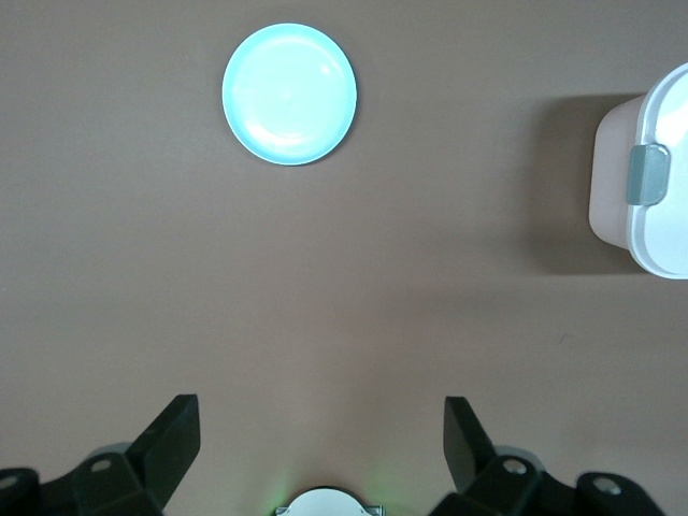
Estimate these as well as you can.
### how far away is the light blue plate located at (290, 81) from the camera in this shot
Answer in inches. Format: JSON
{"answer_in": 22.7}

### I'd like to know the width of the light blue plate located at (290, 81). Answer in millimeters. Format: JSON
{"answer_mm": 185}

